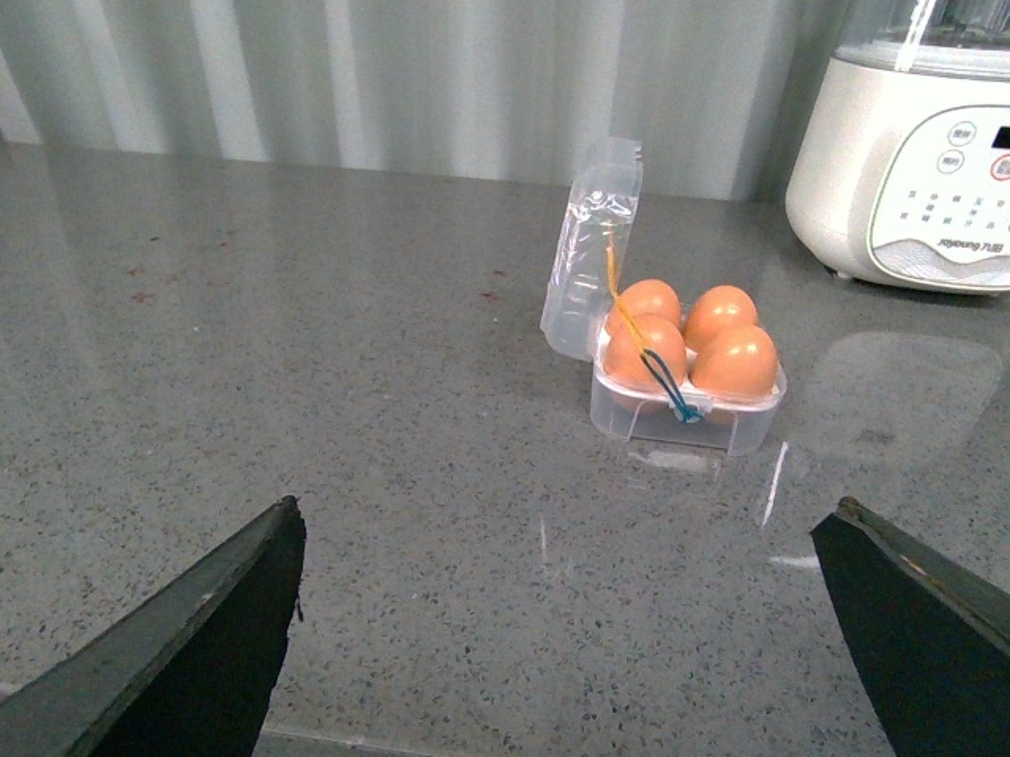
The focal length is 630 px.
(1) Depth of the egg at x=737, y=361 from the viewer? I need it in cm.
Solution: approx. 31.2 cm
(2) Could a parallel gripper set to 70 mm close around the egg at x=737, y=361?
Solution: yes
